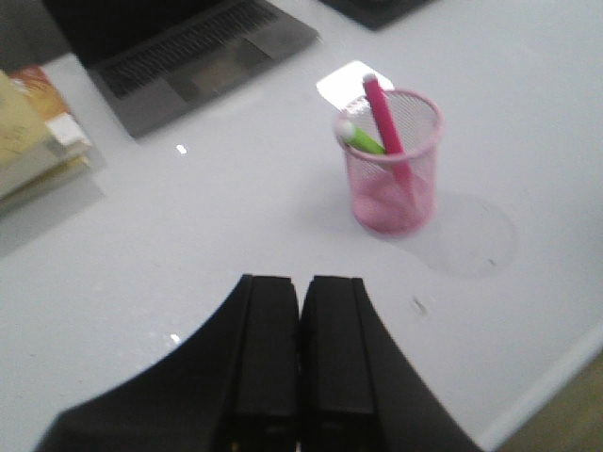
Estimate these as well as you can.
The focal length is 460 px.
Camera distance of point (288, 289)? Give it in mm. Tell me briefly.
Answer:
The camera is 109 mm from point (288, 289).
Camera distance of point (231, 186)? Give it in mm. Tell me briefly.
Answer:
The camera is 506 mm from point (231, 186).
Camera distance of point (236, 80)? Give it in mm. Tell me briefly.
Answer:
The camera is 627 mm from point (236, 80).
Camera distance of point (160, 309)? Give it in mm. Tell me briefly.
Answer:
The camera is 415 mm from point (160, 309).
Camera distance of point (359, 315)? Give it in mm. Tell me briefly.
Answer:
The camera is 98 mm from point (359, 315).
Camera distance of point (40, 239)? Give it in mm. Tell me briefly.
Answer:
The camera is 504 mm from point (40, 239).
I'm wondering how far point (133, 14) is from point (40, 239). Give it in mm. Tell me briefly.
Answer:
Close to 387 mm.
